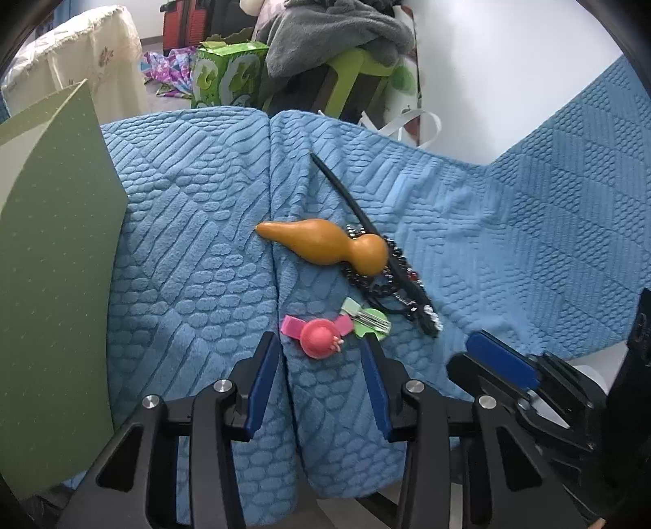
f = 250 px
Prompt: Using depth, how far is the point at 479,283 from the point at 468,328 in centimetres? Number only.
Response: 7

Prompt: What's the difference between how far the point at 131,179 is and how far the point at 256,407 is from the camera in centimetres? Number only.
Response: 8

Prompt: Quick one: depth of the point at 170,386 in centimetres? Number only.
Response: 12

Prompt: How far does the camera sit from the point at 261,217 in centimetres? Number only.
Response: 17

